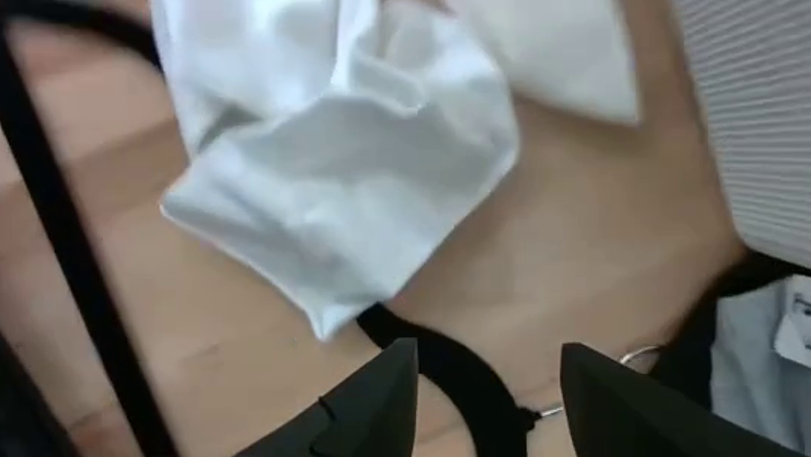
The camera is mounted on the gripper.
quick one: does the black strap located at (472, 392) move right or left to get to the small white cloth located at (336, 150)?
Left.
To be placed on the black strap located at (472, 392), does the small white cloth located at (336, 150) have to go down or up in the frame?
Down.
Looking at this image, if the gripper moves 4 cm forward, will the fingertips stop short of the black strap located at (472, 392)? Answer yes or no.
Yes.
